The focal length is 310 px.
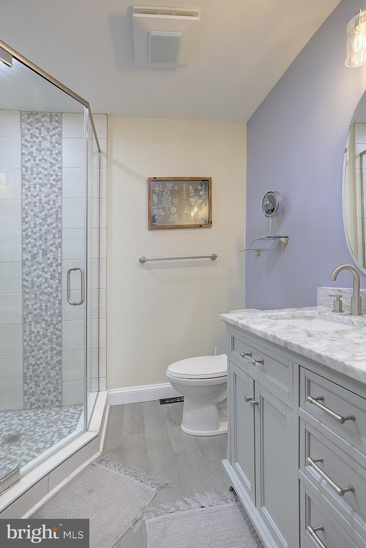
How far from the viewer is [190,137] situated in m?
2.63

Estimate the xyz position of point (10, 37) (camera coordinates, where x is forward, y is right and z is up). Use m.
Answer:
(1.66, -0.91, 1.25)

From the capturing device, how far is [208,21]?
156 cm

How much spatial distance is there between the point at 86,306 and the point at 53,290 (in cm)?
24

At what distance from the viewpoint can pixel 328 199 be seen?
5.23 feet

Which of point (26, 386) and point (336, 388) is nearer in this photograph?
point (336, 388)

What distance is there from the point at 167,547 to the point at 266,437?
60cm

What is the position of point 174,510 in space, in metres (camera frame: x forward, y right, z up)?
(1.38, -0.04, -1.04)

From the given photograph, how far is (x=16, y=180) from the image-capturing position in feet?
6.07

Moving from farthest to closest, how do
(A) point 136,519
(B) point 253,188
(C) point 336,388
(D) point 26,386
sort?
(B) point 253,188 → (D) point 26,386 → (A) point 136,519 → (C) point 336,388

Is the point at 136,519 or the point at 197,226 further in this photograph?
the point at 197,226

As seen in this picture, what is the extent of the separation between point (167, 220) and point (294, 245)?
1090 mm

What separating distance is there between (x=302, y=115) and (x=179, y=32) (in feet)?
2.61

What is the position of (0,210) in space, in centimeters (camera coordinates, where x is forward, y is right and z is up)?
(178, -104, 36)

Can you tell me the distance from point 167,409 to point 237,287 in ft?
3.75

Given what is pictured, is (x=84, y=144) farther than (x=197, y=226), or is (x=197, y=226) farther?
(x=197, y=226)

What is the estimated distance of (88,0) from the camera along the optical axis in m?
1.43

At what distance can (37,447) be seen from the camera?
1.61 meters

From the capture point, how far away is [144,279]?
8.52 feet

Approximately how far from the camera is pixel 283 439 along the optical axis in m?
0.97

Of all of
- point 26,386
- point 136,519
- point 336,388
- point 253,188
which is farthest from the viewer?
point 253,188

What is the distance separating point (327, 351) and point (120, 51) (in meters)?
1.89

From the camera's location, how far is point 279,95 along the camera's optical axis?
2072 mm
